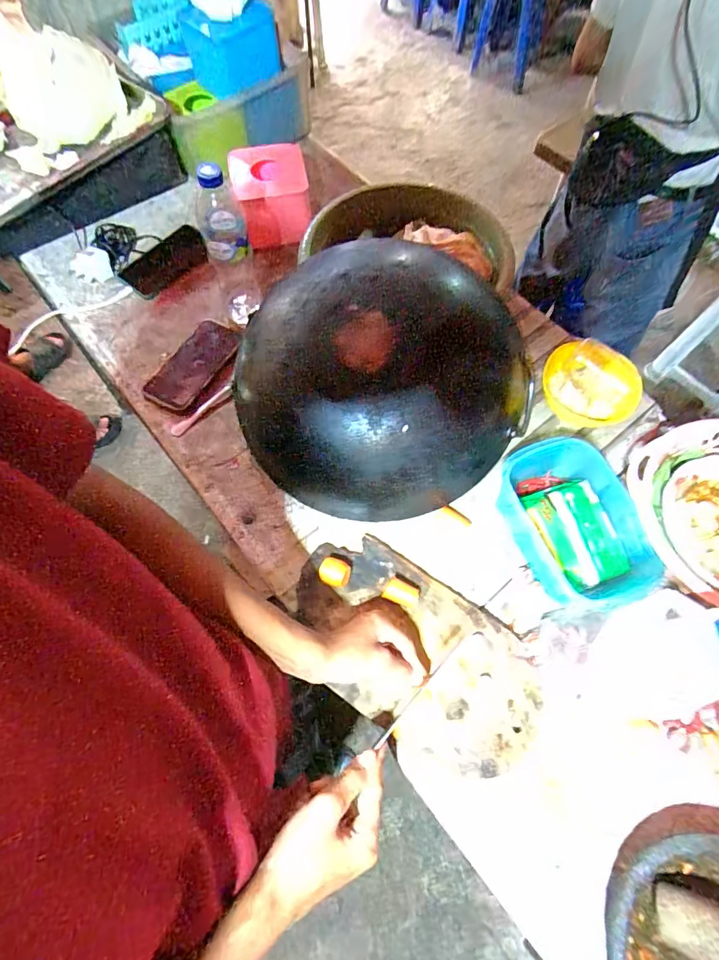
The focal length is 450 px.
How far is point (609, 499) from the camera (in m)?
0.527
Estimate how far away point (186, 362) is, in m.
0.677
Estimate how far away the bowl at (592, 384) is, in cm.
65.7
